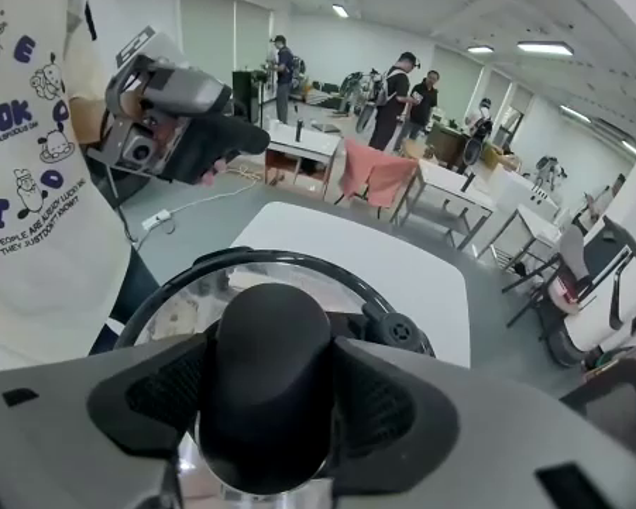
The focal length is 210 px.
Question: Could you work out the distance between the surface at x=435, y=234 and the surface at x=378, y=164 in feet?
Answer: 4 feet.

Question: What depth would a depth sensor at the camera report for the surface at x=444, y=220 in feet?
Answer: 7 feet.

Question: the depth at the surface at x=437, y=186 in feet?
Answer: 6 feet.

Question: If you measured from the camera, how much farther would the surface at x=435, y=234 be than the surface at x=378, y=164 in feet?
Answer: 2 feet.

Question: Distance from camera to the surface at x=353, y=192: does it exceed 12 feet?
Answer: No.

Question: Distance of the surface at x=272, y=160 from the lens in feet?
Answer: 6 feet.

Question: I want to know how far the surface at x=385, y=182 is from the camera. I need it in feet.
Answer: 7 feet.

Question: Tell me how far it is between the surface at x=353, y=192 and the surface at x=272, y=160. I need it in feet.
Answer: 3 feet.

